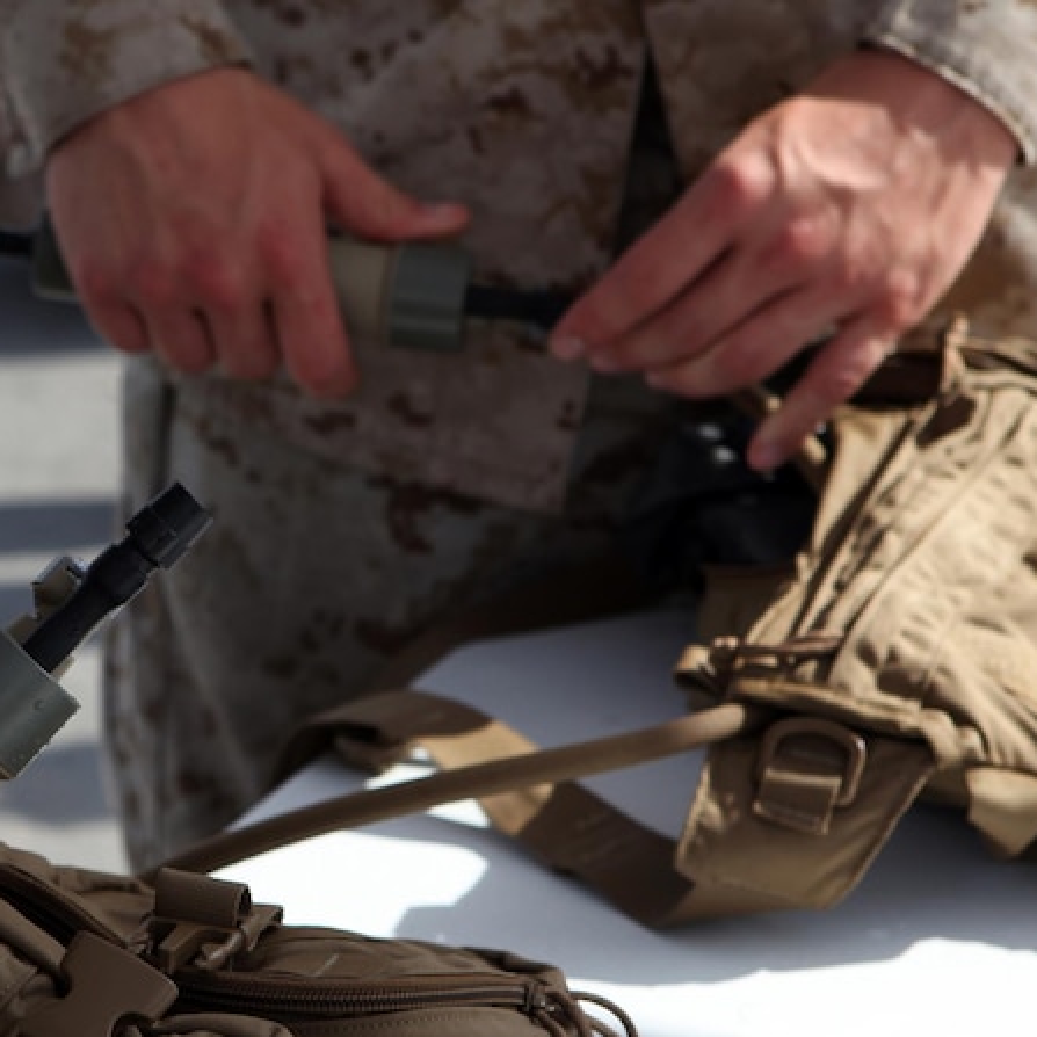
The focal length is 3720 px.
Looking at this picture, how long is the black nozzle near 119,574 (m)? 0.066 m
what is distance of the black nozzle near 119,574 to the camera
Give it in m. 1.077 m
